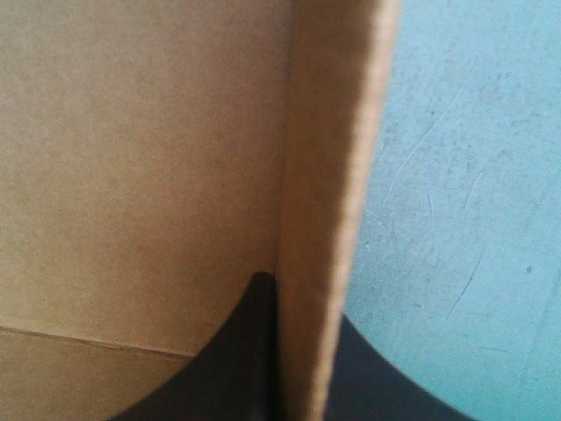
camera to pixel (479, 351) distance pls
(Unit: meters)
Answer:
Seen from the camera, pixel (479, 351) lies at a depth of 0.272 meters.
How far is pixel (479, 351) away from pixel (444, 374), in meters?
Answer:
The estimated distance from pixel (444, 374) to pixel (479, 351) is 0.026 meters.
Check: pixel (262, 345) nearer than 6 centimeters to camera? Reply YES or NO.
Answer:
NO
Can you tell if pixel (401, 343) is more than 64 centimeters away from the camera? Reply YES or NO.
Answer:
NO
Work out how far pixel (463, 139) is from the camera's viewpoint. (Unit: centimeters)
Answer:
The camera is separated from pixel (463, 139) by 27.2 centimeters.
